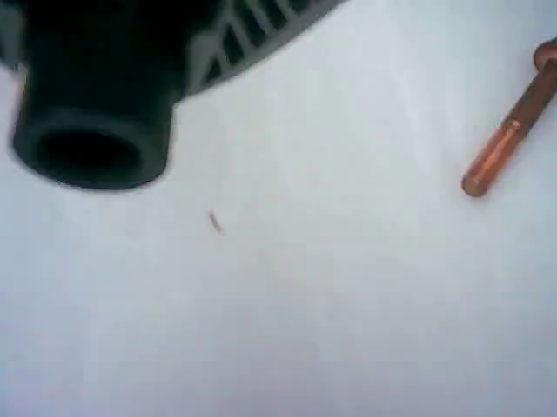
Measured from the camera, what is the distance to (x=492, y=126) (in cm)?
22.1

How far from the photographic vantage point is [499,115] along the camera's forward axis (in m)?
0.219

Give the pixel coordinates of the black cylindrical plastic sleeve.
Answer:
(91, 143)
